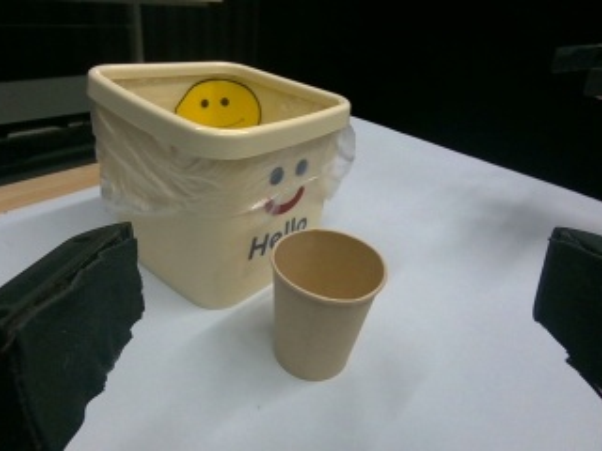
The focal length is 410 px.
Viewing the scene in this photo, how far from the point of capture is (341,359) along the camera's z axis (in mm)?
271

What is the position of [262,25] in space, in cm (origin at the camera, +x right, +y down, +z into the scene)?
(-14.9, -77.4, 157.1)

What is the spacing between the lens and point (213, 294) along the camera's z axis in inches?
12.26

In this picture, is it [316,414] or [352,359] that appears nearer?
[316,414]

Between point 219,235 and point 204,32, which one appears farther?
point 204,32

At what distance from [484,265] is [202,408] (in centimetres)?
31.1

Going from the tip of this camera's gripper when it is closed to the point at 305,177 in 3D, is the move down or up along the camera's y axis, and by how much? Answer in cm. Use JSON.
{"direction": "up", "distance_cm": 4.5}

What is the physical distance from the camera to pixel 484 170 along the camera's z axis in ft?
2.17

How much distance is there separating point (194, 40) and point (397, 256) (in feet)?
5.00

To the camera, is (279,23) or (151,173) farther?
(279,23)

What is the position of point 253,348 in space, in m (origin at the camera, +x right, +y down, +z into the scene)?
(-0.034, 0.089, 0.293)

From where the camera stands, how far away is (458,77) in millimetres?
1021

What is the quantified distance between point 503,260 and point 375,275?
0.778 ft

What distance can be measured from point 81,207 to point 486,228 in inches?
17.96

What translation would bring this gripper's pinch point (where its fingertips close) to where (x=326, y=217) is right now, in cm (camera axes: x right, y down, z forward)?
(2.0, -1.7, 35.4)

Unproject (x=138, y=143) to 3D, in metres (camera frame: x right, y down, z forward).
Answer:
(-0.111, -0.056, 0.277)

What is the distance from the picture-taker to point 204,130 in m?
0.24

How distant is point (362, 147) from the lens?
676 mm

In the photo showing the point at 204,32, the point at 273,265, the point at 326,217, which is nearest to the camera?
the point at 273,265

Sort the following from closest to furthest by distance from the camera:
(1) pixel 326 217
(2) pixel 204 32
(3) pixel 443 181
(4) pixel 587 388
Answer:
1. (4) pixel 587 388
2. (1) pixel 326 217
3. (3) pixel 443 181
4. (2) pixel 204 32

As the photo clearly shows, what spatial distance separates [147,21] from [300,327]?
5.364 feet

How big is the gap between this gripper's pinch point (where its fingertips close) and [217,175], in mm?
157

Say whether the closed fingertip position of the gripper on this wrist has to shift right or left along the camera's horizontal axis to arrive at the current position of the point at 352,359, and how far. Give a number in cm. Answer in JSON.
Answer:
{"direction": "right", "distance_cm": 2.8}

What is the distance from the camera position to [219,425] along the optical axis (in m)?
0.24

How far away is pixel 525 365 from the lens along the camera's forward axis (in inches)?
12.27

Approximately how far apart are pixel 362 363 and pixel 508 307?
16.4 cm

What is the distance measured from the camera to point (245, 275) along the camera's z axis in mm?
319
